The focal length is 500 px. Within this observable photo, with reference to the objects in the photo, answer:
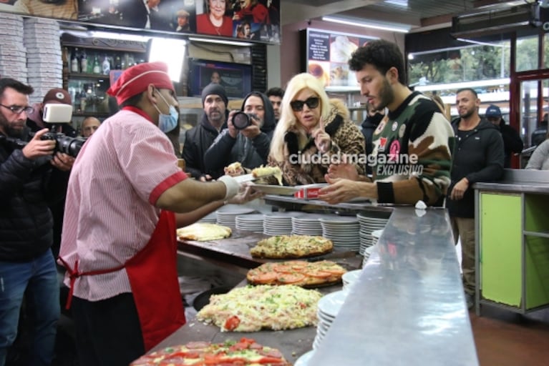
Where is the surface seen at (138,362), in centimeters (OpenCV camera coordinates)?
(-40, 53, 147)

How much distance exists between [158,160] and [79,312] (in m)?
0.79

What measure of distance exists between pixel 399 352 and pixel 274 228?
8.79 feet

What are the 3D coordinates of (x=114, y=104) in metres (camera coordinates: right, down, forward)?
(-1.68, -0.82, 5.24)

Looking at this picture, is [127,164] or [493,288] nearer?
[127,164]

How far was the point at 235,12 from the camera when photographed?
7.19 meters

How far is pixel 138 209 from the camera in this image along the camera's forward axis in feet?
6.63

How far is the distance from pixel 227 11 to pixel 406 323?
684cm

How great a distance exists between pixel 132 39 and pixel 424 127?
16.6 feet

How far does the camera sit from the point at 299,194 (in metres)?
2.91

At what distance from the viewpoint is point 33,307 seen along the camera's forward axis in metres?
3.31

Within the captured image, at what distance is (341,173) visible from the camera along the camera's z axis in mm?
2787

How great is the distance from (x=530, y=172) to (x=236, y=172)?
311 cm

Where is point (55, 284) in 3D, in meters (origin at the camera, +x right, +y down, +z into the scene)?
(-1.48, 0.68, 3.37)

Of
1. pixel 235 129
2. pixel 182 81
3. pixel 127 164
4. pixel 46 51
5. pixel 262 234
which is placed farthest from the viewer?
pixel 182 81

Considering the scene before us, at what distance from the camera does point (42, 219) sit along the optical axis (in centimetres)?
322

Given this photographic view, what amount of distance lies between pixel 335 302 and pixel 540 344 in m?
3.44

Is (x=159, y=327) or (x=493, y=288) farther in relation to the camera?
(x=493, y=288)

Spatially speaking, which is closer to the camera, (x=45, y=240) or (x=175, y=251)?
(x=175, y=251)

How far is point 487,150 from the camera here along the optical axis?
5.04 meters

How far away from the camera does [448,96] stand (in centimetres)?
1121

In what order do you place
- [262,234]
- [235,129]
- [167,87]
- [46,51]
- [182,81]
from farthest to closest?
[182,81]
[46,51]
[235,129]
[262,234]
[167,87]

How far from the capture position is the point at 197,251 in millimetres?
3297
